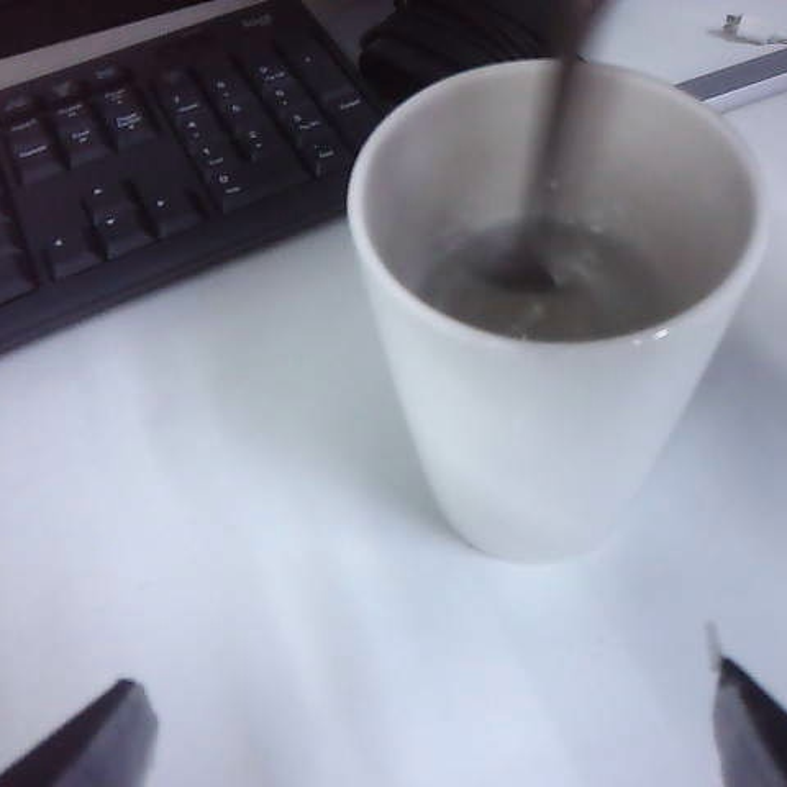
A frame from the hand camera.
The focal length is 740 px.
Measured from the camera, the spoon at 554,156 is seven inches away.
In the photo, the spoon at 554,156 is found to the right of the gripper.
